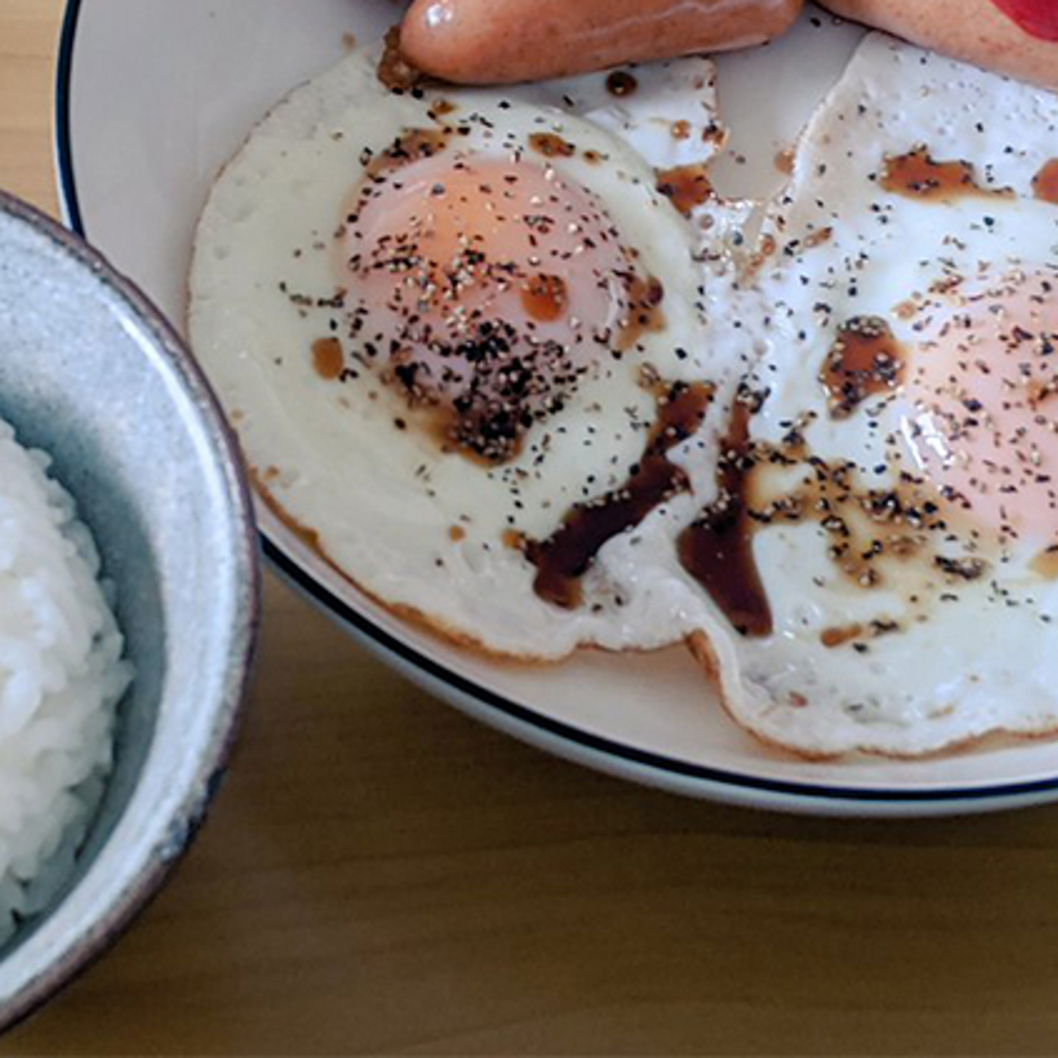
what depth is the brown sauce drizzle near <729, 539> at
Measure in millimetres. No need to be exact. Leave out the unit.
426
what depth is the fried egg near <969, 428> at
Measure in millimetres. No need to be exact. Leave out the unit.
433
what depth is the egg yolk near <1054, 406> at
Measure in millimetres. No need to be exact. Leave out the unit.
433
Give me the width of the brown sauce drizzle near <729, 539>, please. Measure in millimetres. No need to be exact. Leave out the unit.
11
